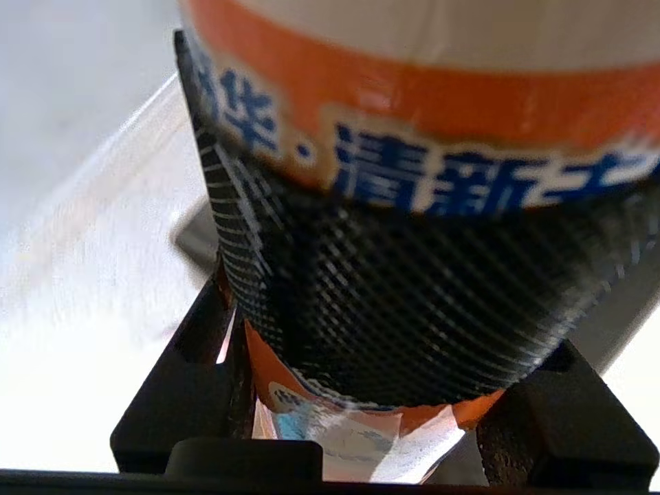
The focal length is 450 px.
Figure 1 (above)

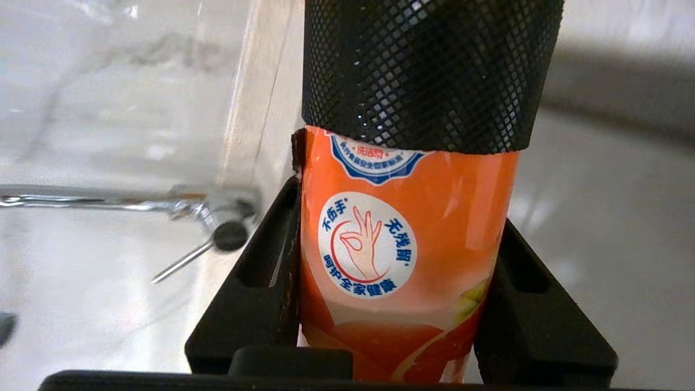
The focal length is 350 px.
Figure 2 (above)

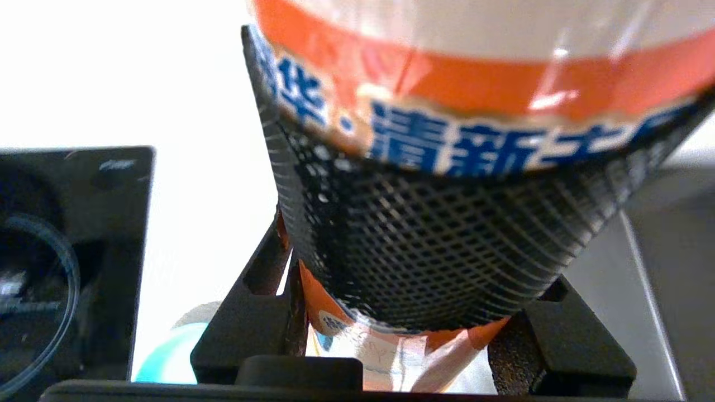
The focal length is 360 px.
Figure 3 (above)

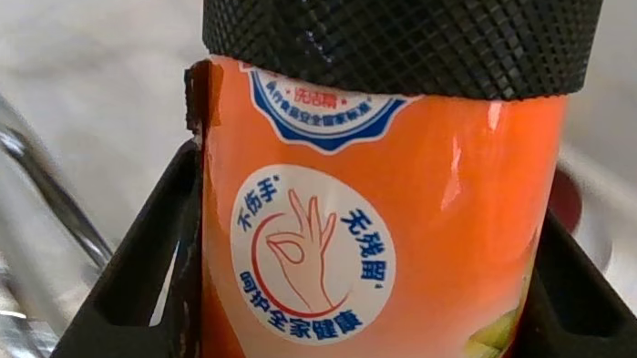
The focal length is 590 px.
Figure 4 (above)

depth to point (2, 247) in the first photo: 19 in
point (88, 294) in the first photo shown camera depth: 19 in
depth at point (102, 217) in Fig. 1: 20 in
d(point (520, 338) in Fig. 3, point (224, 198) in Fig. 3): 16 in
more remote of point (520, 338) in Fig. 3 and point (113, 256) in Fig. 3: point (113, 256) in Fig. 3
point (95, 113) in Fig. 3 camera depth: 18 in
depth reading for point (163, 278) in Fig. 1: 19 in
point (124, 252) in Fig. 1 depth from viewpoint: 19 in
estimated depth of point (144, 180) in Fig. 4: 19 in
